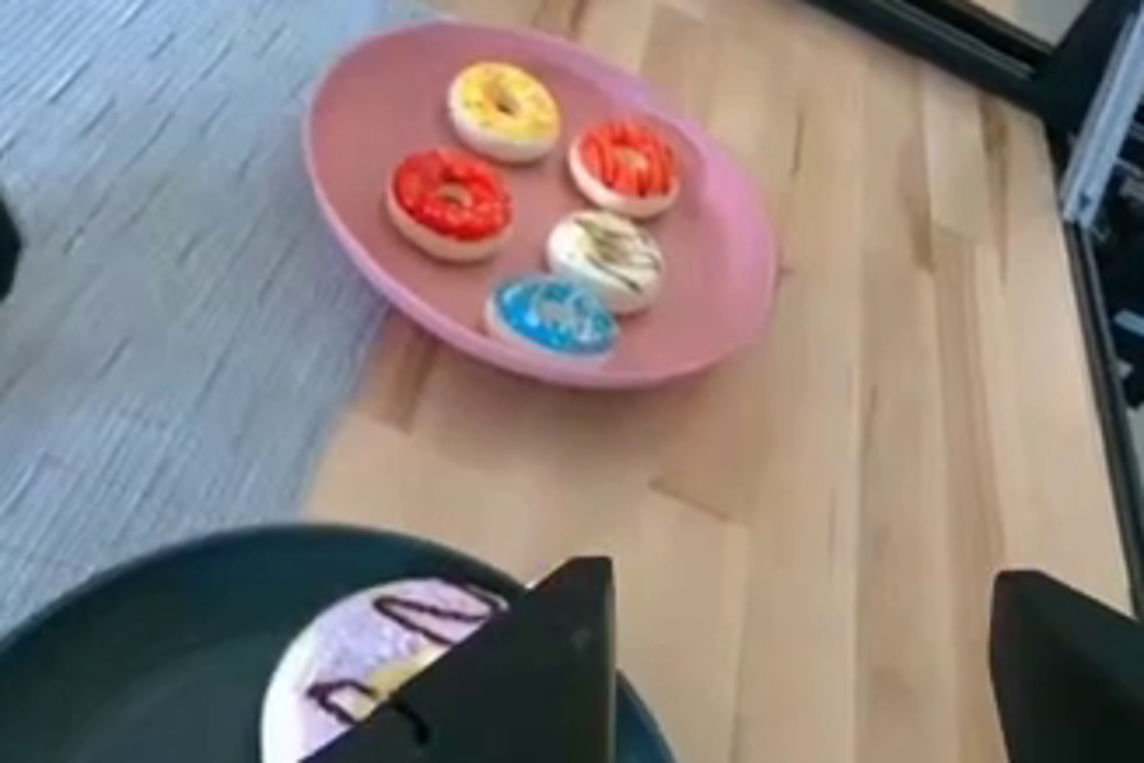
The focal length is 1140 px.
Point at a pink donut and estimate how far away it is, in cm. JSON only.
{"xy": [393, 628], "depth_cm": 31.0}
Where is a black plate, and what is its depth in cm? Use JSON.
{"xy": [89, 736], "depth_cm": 28.1}
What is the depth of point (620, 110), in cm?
52.6
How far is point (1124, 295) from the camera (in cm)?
80.6
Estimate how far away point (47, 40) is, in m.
0.425
